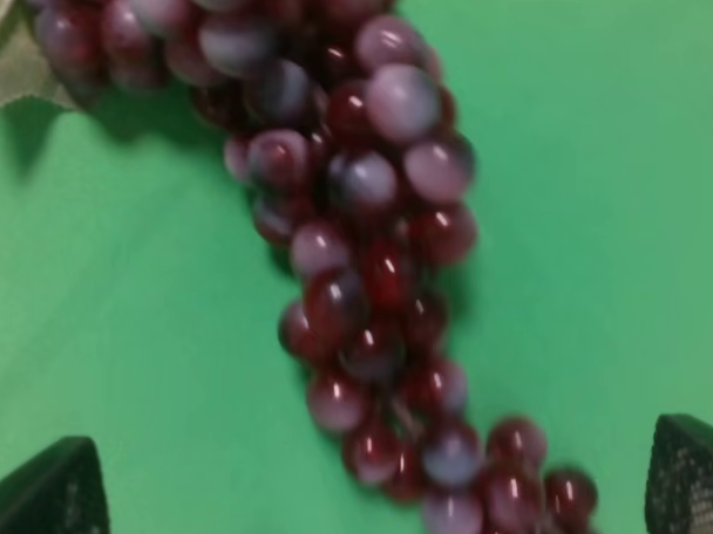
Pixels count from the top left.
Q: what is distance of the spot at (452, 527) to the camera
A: 20.8 centimetres
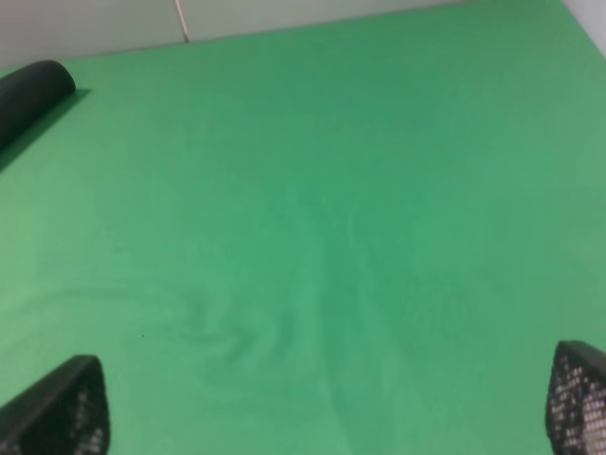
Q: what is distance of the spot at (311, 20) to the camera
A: 64.4 centimetres
